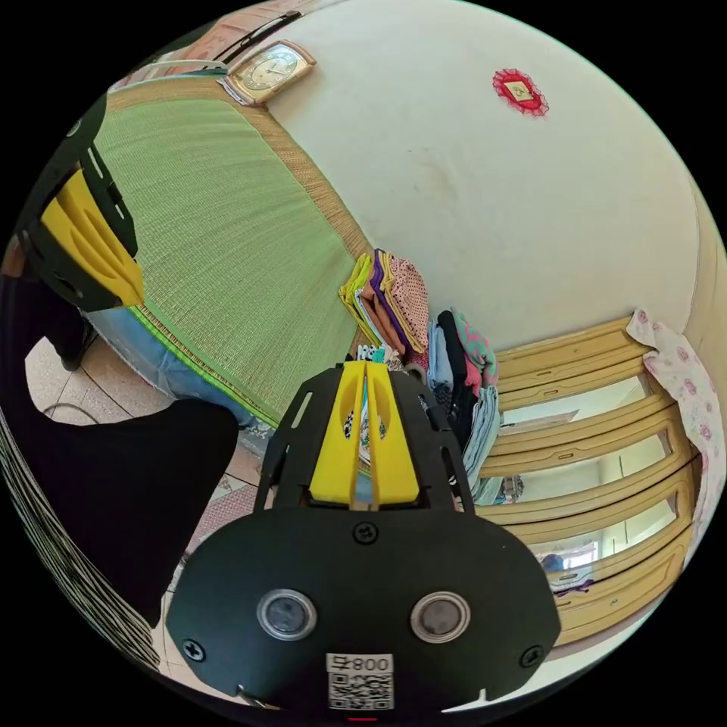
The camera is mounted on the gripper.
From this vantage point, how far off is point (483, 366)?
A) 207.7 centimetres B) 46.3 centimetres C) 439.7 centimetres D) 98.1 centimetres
D
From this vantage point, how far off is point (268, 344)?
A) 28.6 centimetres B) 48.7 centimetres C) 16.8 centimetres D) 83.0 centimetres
B
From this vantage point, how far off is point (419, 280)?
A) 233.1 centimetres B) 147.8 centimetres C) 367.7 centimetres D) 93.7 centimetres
D
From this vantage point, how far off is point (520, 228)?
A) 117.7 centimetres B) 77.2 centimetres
B
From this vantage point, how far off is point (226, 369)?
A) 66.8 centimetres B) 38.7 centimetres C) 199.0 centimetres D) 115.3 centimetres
B
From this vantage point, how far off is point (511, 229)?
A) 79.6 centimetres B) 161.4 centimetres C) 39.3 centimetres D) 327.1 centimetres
A
